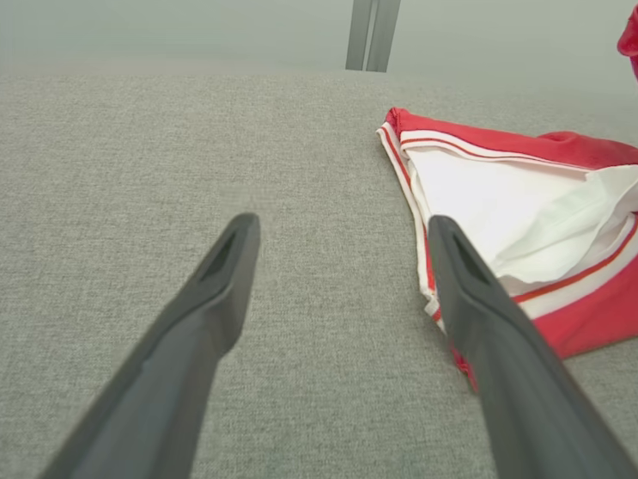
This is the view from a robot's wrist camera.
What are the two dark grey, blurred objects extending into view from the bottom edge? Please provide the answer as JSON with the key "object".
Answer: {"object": "gripper fingers"}
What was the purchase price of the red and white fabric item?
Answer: The photo cannot tell.
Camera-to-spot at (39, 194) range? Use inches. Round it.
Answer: 10 in
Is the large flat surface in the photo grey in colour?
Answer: Yes, the large flat surface is grey.
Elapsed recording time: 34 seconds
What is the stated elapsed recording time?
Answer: 34 seconds
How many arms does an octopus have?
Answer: Eight arms
